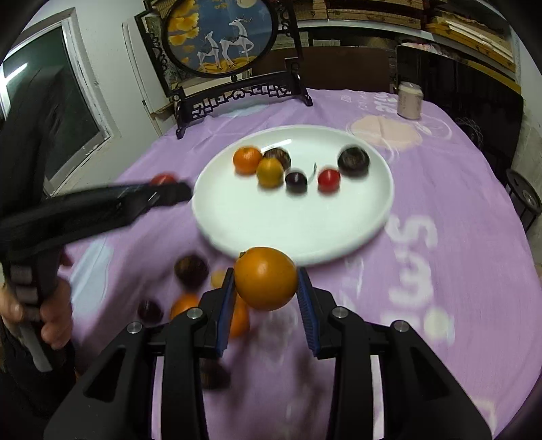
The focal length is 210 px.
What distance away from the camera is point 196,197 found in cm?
25.6

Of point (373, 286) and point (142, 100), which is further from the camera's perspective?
point (142, 100)

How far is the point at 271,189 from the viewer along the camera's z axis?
0.278 m

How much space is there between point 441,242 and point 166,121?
1.720 metres

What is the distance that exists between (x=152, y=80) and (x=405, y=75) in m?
1.618

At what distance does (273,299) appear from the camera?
0.341 ft

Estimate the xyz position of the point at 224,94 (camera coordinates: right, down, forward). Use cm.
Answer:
(-12.7, -36.7, 51.3)

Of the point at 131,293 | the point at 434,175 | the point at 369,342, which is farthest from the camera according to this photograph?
the point at 434,175

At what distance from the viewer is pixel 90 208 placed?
68mm

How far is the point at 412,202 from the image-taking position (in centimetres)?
22.3

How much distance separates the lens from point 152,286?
213 millimetres

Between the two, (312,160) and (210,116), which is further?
(210,116)

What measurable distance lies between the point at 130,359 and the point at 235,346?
134 millimetres

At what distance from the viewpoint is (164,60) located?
38.9 centimetres

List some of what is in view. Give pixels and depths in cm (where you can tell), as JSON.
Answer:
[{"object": "round deer-painted screen", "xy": [220, 34]}, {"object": "pale lidded jar", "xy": [410, 100], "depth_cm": 34.4}, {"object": "white plate", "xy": [295, 244], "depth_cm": 21.5}, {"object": "yellow fruit", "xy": [270, 173], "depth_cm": 25.8}, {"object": "tangerine", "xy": [248, 160], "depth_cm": 28.8}]

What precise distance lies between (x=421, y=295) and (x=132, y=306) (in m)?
0.315

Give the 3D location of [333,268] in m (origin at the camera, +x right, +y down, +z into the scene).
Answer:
(0.064, 0.047, 0.196)

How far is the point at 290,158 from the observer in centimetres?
31.7
